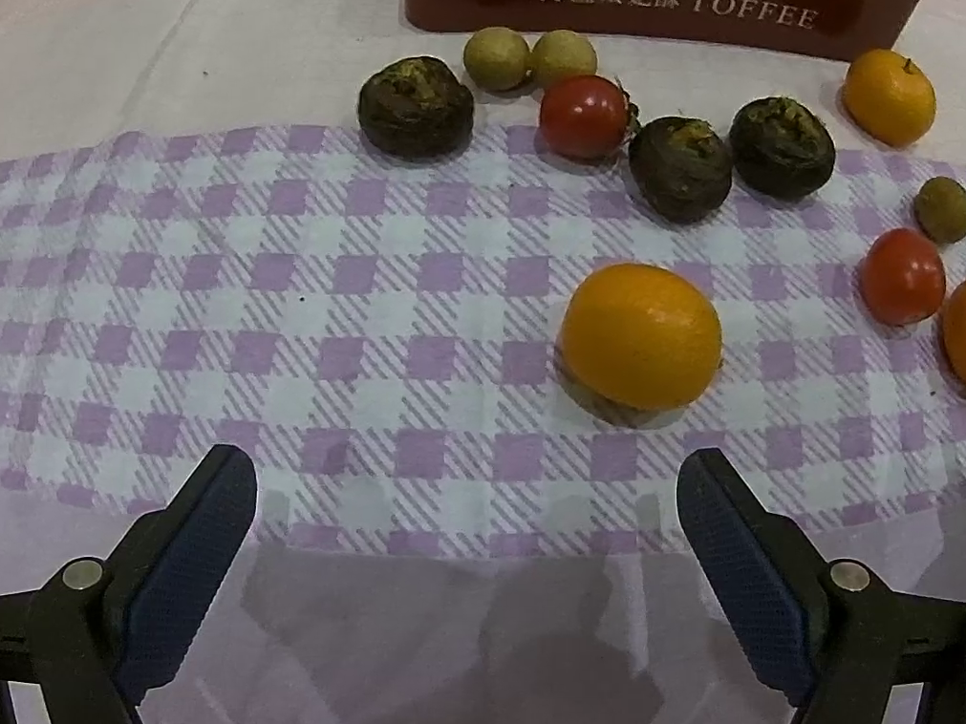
Operator: Planning a pinch grasp on the dark wrinkled fruit near (412,106): how wide is it?
[A] 38 mm
[B] 27 mm
Robot: [A]
Operator: From the camera's point of view, is the dark wrinkly fruit near (783,149) or the red tomato near (900,269) farther away?
[A] the red tomato
[B] the dark wrinkly fruit
Robot: [B]
